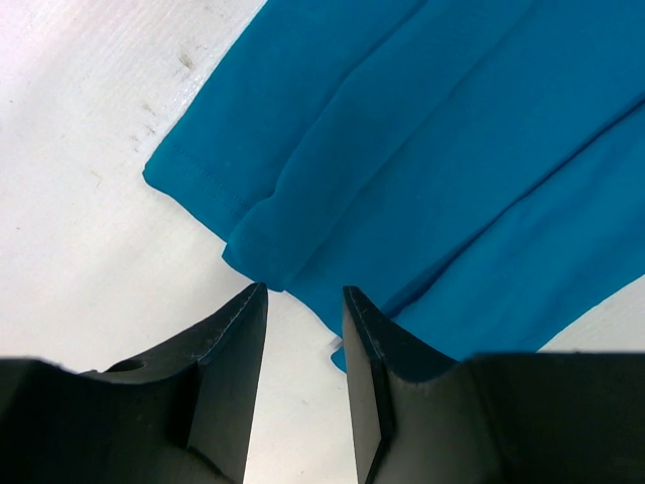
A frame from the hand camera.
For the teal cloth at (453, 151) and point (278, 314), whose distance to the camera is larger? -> Point (278, 314).
